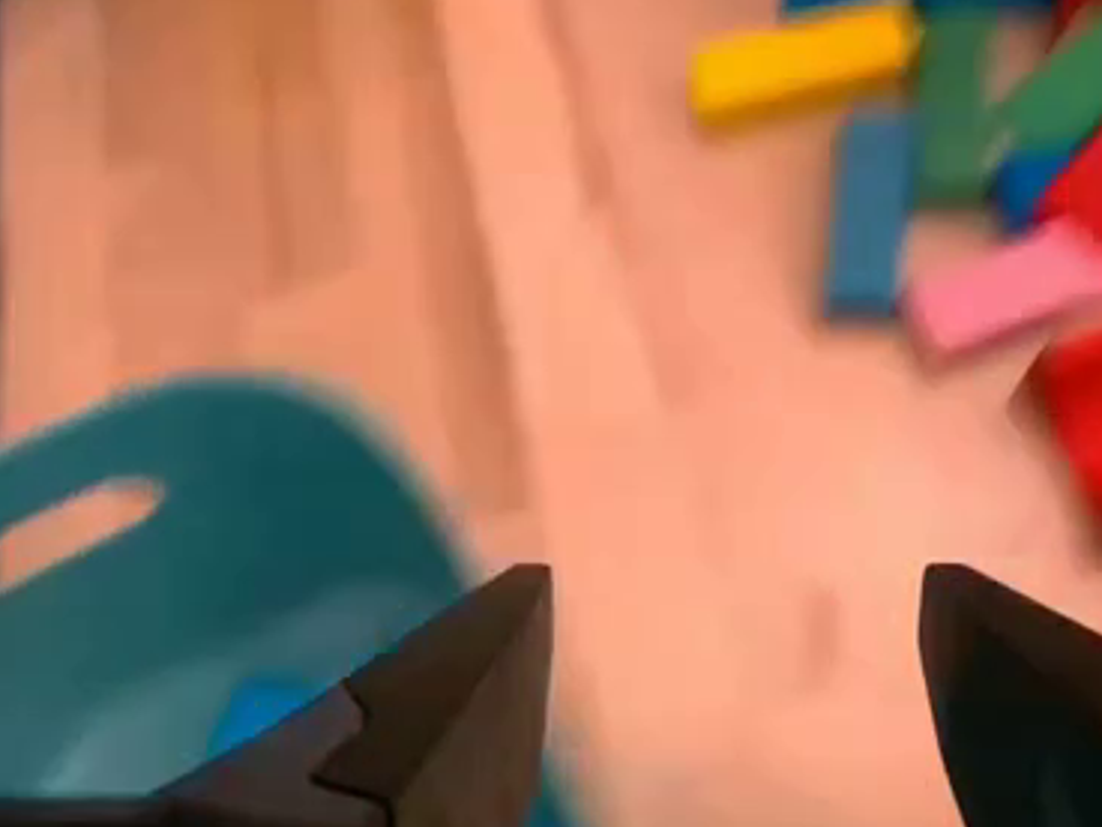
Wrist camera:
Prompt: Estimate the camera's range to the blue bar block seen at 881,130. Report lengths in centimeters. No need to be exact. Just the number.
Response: 32

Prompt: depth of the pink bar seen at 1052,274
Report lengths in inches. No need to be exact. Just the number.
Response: 12

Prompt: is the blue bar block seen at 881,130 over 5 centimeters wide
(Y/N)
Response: N

